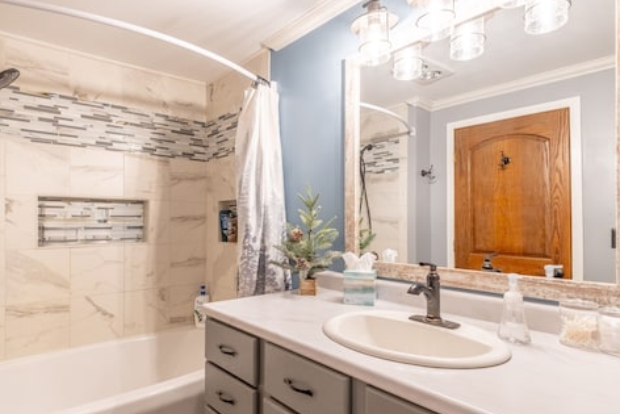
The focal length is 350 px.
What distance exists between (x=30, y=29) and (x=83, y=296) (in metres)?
1.55

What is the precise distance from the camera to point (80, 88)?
2119 mm

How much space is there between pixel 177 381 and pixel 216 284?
39.4 inches

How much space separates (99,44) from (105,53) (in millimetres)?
117

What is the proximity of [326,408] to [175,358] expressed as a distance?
6.09 feet

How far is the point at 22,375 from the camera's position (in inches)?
68.9

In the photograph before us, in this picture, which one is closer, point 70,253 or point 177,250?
point 70,253

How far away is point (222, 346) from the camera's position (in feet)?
4.00

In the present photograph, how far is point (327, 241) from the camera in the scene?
64.6 inches

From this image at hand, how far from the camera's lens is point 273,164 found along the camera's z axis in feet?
6.26

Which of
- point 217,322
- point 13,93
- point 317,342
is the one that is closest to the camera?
point 317,342

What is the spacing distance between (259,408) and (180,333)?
153cm

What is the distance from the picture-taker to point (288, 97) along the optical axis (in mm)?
2034

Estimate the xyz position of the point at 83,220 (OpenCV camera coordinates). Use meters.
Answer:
(-1.44, 0.09, 2.11)

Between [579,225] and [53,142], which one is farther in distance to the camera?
[53,142]

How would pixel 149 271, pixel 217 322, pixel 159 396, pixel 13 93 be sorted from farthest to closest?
1. pixel 149 271
2. pixel 13 93
3. pixel 159 396
4. pixel 217 322

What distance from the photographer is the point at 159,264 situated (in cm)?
240

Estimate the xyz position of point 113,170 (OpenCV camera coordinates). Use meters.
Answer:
(-1.29, -0.24, 2.22)

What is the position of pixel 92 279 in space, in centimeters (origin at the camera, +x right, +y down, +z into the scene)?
(-138, 46, 210)

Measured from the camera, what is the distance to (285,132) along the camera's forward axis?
2.06 meters

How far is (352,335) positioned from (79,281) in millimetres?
1800

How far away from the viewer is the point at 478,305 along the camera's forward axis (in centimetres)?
120

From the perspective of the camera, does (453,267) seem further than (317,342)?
Yes
